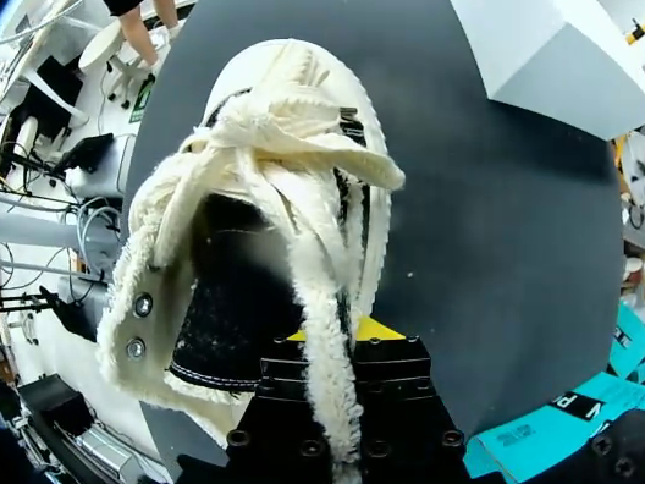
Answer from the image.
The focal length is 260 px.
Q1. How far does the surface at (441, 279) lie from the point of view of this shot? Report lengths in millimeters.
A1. 199

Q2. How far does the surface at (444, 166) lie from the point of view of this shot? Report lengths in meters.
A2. 0.202

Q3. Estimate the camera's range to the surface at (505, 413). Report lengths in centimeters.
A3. 18.9

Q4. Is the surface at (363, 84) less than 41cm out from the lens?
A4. yes

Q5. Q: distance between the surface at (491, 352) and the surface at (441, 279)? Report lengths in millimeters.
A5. 100

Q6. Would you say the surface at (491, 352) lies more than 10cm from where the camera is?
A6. yes

